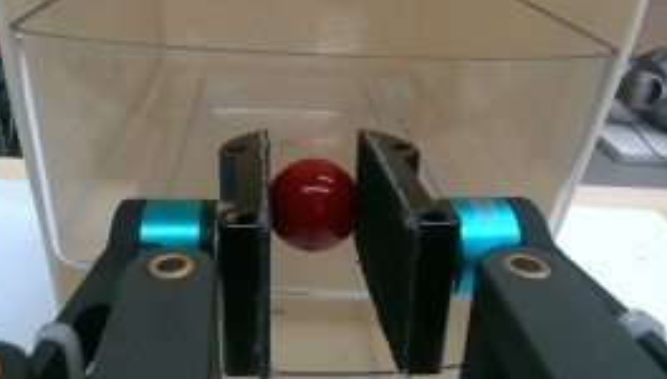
Give me the depth of the red knob located at [309, 200]. Answer in a sentence.
It's about 9.3 centimeters away.

What's the camera-distance offset of point [486, 31] beyond point [562, 99]? Answer in a sentence.
Point [486, 31] is farther by 7.9 centimeters.

What's the front-to-back distance from point [31, 1] to point [640, 180], relative to the camera? Answer in a sentence.
It's 169.8 centimeters deeper.

Distance of point [605, 160] from the lens? Answer in a sentence.
The camera is 190.5 centimeters from point [605, 160].

depth of point [24, 34]
Tell me briefly.
10.0 centimeters, roughly.

Next, the distance between point [562, 99] and the red knob located at [309, 200]. Tell me briefly.
approx 5.1 centimeters

how far is point [152, 301] from point [605, 160] in real life
Tell me briefly.
205.0 centimeters or so.

Measure the straight-line distance from point [24, 34] to point [31, 1]. Tell me briefly.
Around 0.7 centimeters, point to point.

